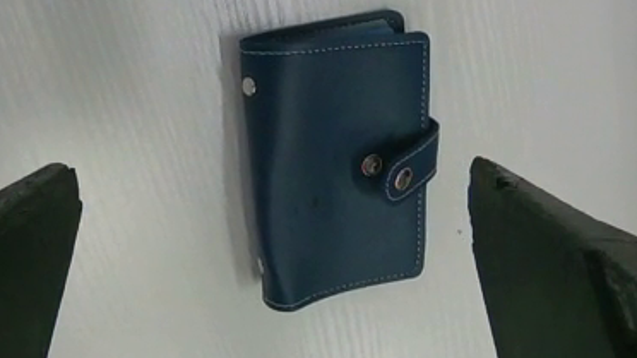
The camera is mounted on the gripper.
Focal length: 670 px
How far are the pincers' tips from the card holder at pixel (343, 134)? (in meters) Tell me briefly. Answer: Estimated at 0.106 m.
